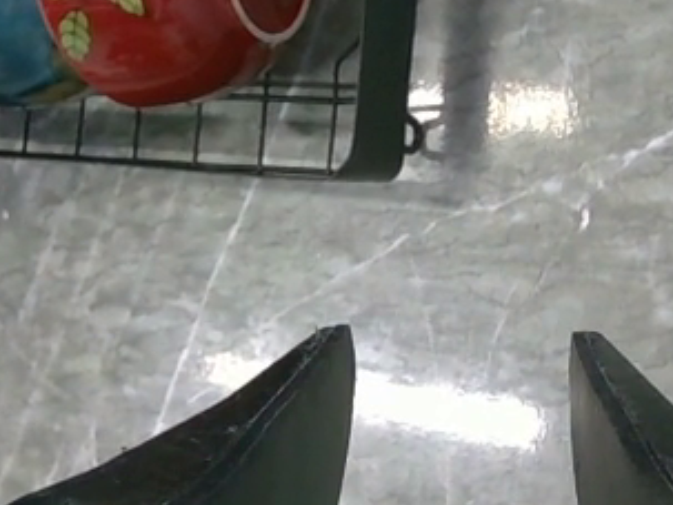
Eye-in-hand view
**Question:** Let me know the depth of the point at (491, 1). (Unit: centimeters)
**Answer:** 37.5 cm

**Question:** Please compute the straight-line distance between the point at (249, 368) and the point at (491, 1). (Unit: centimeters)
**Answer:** 21.2 cm

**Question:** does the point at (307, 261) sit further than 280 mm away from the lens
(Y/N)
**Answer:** Y

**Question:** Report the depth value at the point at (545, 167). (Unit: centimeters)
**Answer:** 36.7 cm

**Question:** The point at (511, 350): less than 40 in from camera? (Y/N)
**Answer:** Y

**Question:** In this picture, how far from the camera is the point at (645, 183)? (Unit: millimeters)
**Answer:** 346 mm

